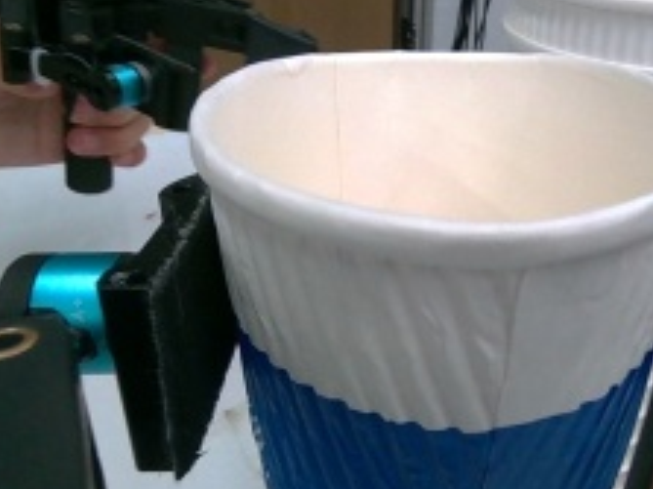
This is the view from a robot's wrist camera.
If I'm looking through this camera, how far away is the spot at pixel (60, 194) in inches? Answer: 18.3
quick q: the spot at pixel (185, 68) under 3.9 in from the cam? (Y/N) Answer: N.
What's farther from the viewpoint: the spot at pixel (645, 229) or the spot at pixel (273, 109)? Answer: spot at pixel (273, 109)
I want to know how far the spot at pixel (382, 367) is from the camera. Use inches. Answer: 2.6
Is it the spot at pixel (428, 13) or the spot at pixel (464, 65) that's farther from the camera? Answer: spot at pixel (428, 13)
